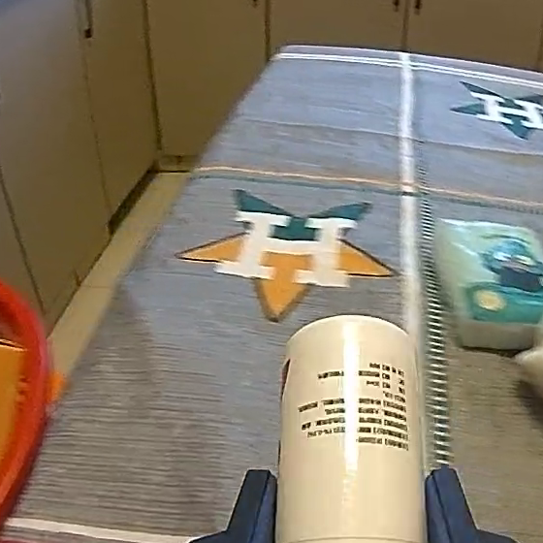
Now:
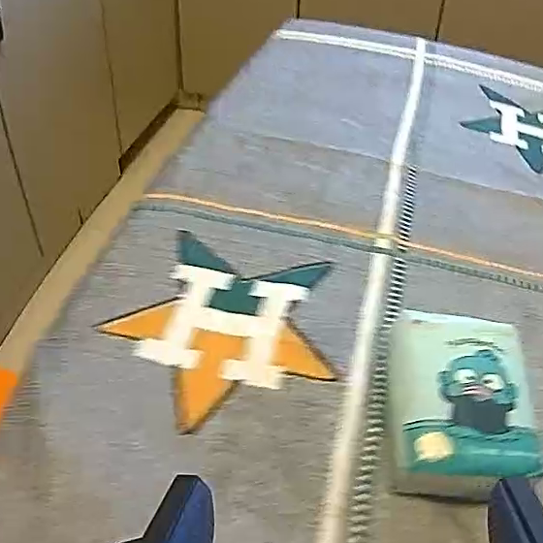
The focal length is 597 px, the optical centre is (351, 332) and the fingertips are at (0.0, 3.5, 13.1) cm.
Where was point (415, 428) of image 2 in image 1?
[472, 289]
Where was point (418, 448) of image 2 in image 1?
[477, 302]
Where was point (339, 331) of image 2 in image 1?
[387, 245]
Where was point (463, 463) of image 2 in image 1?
[517, 312]
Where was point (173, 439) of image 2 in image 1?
[262, 326]
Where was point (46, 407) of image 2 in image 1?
[140, 312]
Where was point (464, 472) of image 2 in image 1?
[518, 319]
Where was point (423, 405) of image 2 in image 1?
[474, 275]
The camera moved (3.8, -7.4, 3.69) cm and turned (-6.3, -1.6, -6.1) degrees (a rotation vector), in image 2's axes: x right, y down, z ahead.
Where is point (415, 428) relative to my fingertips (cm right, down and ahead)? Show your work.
Match in image 1: (472, 289)
Lens distortion: small
Corrected for the turn = (472, 289) rotated by (6.3, 1.6, 6.1) degrees = (499, 236)
Disparity in y = 236 - 428 = -192 px
Pixels from centre = 236 - 332 = -96 px
Depth = (focal length · move down - pixels from centre · move ahead) / disparity = (597 · (-7.4) - (-96) · 3.69) / (-192) = (-4417.8 - (-354.24)) / (-192) = -4063.56 / (-192) = 21.2 cm
Right of the camera = (x - centre x) · depth / focal length = (415 - 351) · 21.2 / 597 = 2.3 cm
Down from the camera = (y - centre y) · depth / focal length = (428 - 332) · 21.2 / 597 = 3.4 cm
From the fingertips = (right, down, depth) - fingertips = (2.3, 3.4, 21.2) - (0.0, 3.5, 13.1) = (2.3, -0.1, 8.1) cm
Between the fingers? no
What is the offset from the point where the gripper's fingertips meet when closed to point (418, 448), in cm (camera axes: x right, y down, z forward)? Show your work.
Match in image 1: (477, 302)
Lens distortion: small
Corrected for the turn = (477, 302) rotated by (6.3, 1.6, 6.1) degrees = (502, 250)
Disparity in y = 250 - 448 = -198 px
Pixels from centre = 250 - 332 = -82 px
Depth = (focal length · move down - pixels from centre · move ahead) / disparity = (597 · (-7.4) - (-82) · 3.69) / (-198) = (-4417.8 - (-302.58)) / (-198) = -4115.22 / (-198) = 20.8 cm
Right of the camera = (x - centre x) · depth / focal length = (418 - 351) · 20.8 / 597 = 2.3 cm
Down from the camera = (y - centre y) · depth / focal length = (448 - 332) · 20.8 / 597 = 4.0 cm
From the fingertips = (right, down, depth) - fingertips = (2.3, 4.0, 20.8) - (0.0, 3.5, 13.1) = (2.3, 0.5, 7.7) cm
Between the fingers? no
